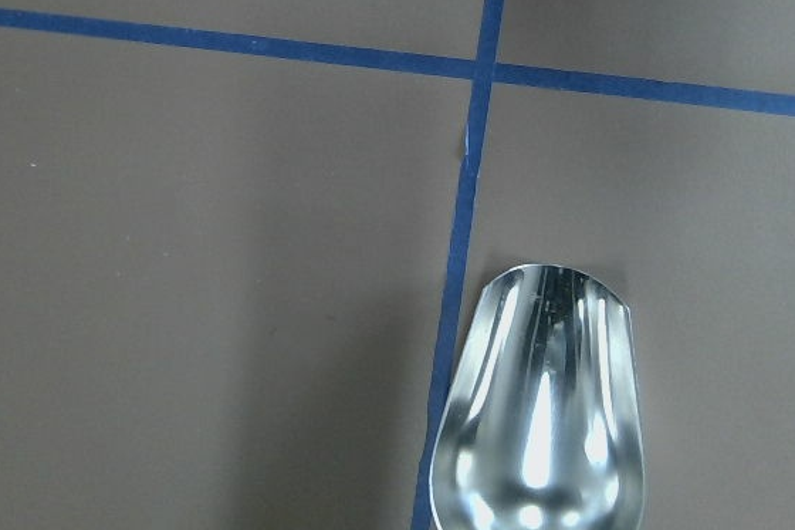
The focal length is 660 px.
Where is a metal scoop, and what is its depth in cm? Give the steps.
Location: (535, 463)
Opposite edges: (445, 408), (636, 408)
Span in the image = 636 - 445 = 191 px
Physical span ≈ 9.1 cm
Depth = focal length * physical span / span in the image = 660 * 9.1 / 191 = 31.4 cm
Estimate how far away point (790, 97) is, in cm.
31.8
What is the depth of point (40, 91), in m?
0.362
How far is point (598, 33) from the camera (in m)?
0.328
